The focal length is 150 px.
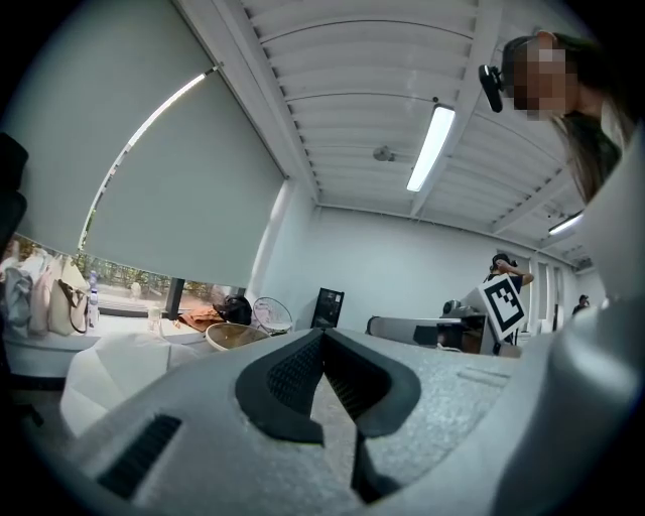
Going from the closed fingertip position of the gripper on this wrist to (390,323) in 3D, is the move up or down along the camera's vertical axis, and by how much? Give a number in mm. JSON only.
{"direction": "down", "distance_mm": 25}

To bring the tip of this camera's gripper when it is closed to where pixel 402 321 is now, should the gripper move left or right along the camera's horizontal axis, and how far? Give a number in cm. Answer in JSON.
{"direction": "right", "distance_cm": 7.9}

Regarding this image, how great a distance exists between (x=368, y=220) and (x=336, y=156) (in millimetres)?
1416

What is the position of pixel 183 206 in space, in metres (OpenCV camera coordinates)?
(-1.125, -0.385, 0.948)

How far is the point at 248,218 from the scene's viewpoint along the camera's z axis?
68.38 inches

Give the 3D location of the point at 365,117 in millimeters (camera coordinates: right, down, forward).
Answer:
(490, -1585, 1384)

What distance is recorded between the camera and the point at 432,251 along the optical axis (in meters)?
2.58

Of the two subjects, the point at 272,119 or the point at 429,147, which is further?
the point at 272,119

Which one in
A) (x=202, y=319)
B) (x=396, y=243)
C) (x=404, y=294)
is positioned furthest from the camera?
(x=396, y=243)

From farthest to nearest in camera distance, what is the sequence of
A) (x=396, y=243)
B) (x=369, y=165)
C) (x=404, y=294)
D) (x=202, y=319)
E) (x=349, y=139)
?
(x=396, y=243) > (x=404, y=294) > (x=369, y=165) > (x=349, y=139) > (x=202, y=319)

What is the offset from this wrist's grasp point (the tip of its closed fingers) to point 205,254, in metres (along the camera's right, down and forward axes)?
(-1.128, -0.045, 1.127)

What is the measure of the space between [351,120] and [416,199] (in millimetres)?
1684

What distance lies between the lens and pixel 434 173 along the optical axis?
5.199 ft

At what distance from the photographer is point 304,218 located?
289.9 centimetres

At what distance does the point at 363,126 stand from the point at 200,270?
239.8cm

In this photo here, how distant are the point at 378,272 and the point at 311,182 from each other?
6.718 ft

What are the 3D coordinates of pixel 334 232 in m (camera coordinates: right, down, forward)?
(0.224, -0.437, 3.072)

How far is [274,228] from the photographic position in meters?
2.13

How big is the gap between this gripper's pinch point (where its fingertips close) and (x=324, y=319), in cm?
237.0

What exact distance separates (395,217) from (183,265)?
11.157 ft

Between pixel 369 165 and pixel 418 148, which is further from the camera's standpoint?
pixel 369 165

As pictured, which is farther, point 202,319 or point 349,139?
point 349,139

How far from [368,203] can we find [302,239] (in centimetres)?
154.9

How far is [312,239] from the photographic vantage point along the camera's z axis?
310.3cm

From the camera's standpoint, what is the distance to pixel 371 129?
152.1cm

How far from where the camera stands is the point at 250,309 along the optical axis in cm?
166.7

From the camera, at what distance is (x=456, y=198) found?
6.890 feet
